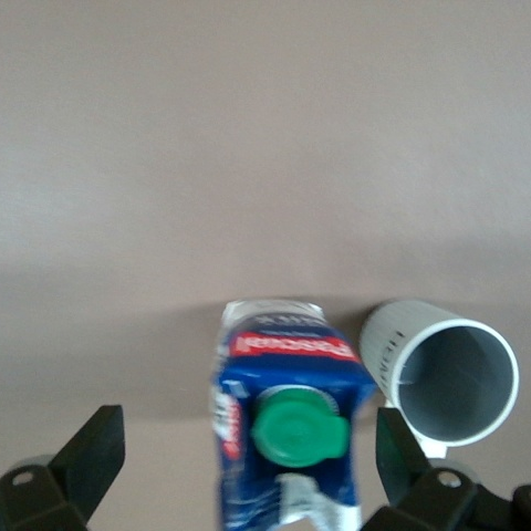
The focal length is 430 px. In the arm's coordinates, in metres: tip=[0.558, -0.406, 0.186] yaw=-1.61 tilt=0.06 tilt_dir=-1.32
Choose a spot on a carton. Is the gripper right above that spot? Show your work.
Carton: at (284, 433)
Where the gripper would land: (249, 430)
Offset right in the image: about 0.013 m
Offset up in the image: about 0.001 m
Image right, in the arm's axes = (cos(yaw), sin(yaw)) = (cos(-1.61), sin(-1.61)) = (-0.039, -0.999)
Image up, in the arm's axes = (-sin(yaw), cos(yaw)) = (0.999, -0.039)
Move = offset right * image right + offset up * image up = 0.013 * (-0.039, -0.999) + 0.001 * (0.999, -0.039) = (0.000, -0.013) m
Goal = tip + move = (0.558, -0.406) + (0.000, -0.013) = (0.558, -0.419) m
Distance to move = sqrt(0.000^2 + (-0.013)^2) = 0.013 m
Lined up (within 0.02 m)? 0.013 < 0.02, so yes
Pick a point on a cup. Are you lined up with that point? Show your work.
Cup: at (455, 382)
Where the gripper would land: (249, 430)
Offset right in the image: about 0.151 m
Offset up in the image: about -0.035 m, after correcting for the viewing angle (in raw pixels, the point is above the landing spot)
Image right, in the arm's axes = (cos(yaw), sin(yaw)) = (cos(-1.61), sin(-1.61)) = (-0.039, -0.999)
Image up, in the arm's axes = (-sin(yaw), cos(yaw)) = (0.999, -0.039)
Move = offset right * image right + offset up * image up = 0.151 * (-0.039, -0.999) + (-0.035) * (0.999, -0.039) = (-0.041, -0.149) m
Goal = tip + move = (0.558, -0.406) + (-0.041, -0.149) = (0.517, -0.555) m
Distance to move = sqrt((-0.041)^2 + (-0.149)^2) = 0.155 m
Lined up (within 0.02 m)? 0.155 >= 0.02, so no
